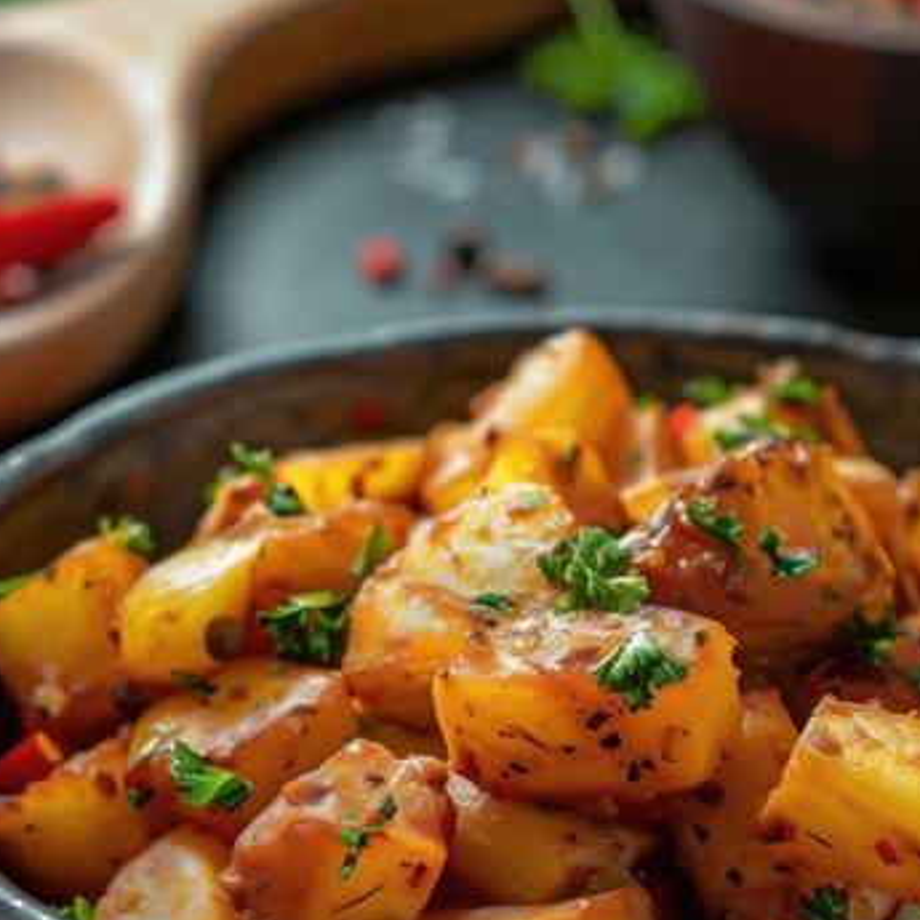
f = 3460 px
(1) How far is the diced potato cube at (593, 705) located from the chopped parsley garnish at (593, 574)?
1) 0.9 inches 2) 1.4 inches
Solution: 1)
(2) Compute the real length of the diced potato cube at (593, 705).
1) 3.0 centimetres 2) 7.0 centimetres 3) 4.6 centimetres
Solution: 1)
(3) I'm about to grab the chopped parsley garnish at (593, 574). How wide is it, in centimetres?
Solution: 1.2 centimetres
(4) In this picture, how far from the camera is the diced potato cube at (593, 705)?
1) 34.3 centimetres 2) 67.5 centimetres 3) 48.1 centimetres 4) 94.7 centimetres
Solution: 1)
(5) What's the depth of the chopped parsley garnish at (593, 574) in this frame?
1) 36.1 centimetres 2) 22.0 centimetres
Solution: 1)
